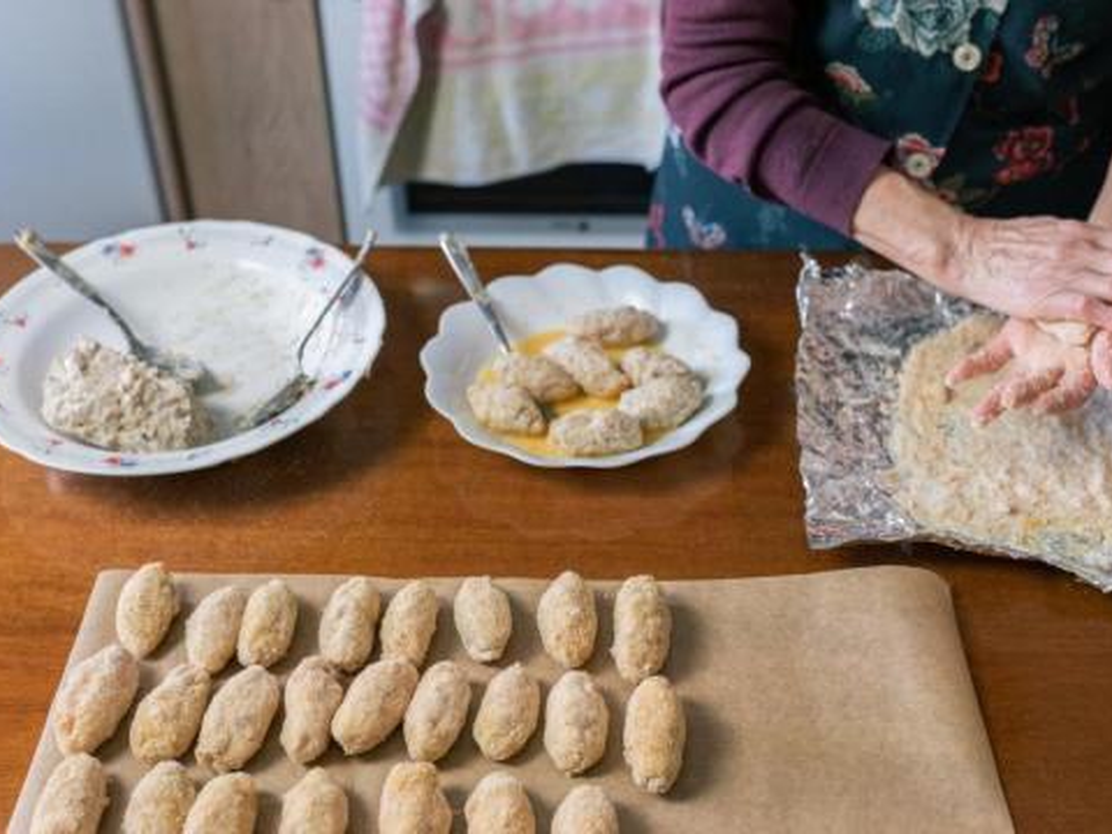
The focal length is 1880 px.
From the metal spoon in bowl at x=300, y=348, how far is the point at x=1032, y=473? Just about 46.6 centimeters.
I'd like the distance from the camera to the white scalloped plate at x=186, y=313. Close to 123.8 centimeters.
Need the closer of the point at x=406, y=262 and the point at x=1032, y=473 to the camera. The closer one is the point at x=1032, y=473.
For this image, determine the depth of the metal spoon in bowl at x=300, y=348. Roughly 120.6 centimeters.
Please tell me the depth of the point at x=230, y=568 as seen from the camera. Roughly 106.1 centimeters.
is the point at x=306, y=596 further away than 150 centimeters from cam nope
How far from the white scalloped plate at x=186, y=313 is the point at x=230, y=568? About 24.4 centimeters, straight-line.
